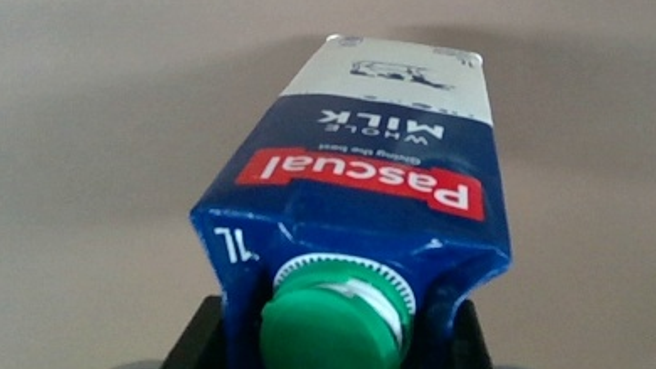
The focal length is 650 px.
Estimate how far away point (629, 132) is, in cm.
38.4
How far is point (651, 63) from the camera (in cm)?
37.0
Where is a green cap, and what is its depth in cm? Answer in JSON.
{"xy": [337, 319], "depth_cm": 12.7}
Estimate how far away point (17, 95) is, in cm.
40.3
